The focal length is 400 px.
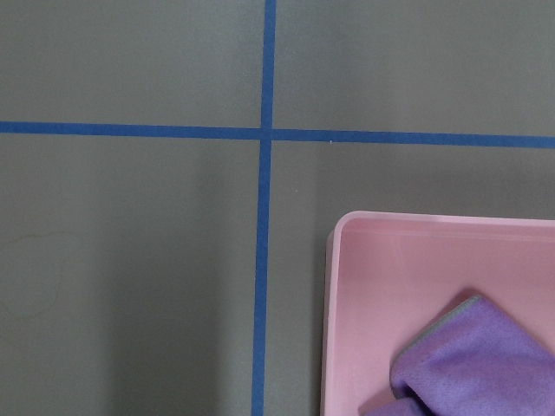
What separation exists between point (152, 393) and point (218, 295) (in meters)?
0.099

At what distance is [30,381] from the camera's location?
336 mm

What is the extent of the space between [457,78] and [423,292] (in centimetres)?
19.0

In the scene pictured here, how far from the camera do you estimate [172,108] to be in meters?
0.350

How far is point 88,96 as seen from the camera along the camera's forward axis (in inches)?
13.78

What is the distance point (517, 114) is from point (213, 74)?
0.885 feet

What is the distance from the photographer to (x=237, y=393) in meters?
0.337

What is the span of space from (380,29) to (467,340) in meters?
0.272

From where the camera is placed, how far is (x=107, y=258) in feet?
1.124

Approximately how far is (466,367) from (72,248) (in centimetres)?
33.1

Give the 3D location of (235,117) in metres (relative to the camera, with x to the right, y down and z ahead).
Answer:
(-0.038, -0.078, 0.350)

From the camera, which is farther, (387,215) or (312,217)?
(312,217)

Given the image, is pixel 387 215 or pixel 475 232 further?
pixel 475 232

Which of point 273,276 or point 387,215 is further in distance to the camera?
point 273,276

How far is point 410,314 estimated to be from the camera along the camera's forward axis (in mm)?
341

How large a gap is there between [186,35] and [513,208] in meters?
0.324

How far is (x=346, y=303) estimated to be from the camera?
34.0 cm

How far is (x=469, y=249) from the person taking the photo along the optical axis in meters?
0.344

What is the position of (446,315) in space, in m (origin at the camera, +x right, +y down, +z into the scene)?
(0.139, 0.090, 0.332)

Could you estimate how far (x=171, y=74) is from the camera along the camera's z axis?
35.2 cm

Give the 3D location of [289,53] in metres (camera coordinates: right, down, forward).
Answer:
(0.009, -0.135, 0.354)
